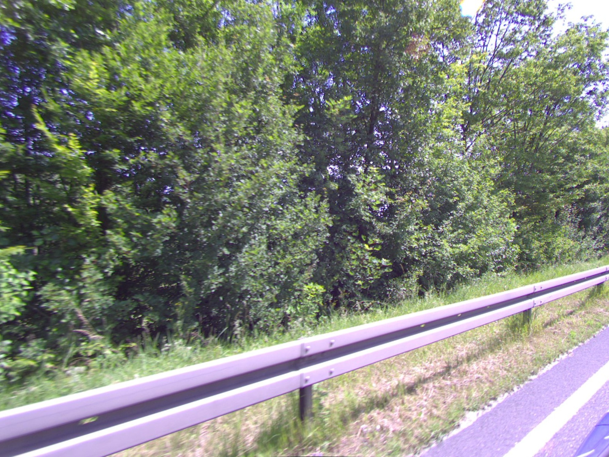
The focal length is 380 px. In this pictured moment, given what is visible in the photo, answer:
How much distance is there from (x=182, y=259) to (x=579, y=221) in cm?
2240

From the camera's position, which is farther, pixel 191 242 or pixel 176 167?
pixel 191 242

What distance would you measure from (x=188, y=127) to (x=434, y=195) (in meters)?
6.13

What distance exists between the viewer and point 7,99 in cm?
547

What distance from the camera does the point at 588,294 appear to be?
7.58m

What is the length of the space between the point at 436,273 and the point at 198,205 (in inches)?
227

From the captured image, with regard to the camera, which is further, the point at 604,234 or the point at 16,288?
the point at 604,234

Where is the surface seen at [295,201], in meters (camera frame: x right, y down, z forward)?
(-0.16, -0.47, 6.75)

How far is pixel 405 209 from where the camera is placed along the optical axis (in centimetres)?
794

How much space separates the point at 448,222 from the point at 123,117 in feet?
21.2

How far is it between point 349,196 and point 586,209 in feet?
65.2

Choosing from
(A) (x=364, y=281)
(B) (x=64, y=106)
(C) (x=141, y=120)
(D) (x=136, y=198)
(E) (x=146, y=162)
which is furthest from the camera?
(A) (x=364, y=281)

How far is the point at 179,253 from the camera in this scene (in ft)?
18.6

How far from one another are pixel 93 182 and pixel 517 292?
8.30m

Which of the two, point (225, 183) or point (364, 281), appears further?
point (364, 281)

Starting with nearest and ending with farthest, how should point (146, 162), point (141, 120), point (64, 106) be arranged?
point (146, 162) → point (64, 106) → point (141, 120)

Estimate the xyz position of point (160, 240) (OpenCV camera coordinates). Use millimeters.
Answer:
(-2114, 176, 5652)

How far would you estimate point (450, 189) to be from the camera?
8831mm

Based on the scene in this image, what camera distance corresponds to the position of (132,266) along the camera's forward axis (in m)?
5.33

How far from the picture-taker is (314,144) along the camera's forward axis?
8.30 meters

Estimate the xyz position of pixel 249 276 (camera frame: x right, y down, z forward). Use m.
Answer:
(-0.77, 0.65, 5.35)

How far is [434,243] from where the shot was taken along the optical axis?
9.25 meters

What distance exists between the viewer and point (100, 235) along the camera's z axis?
15.7ft
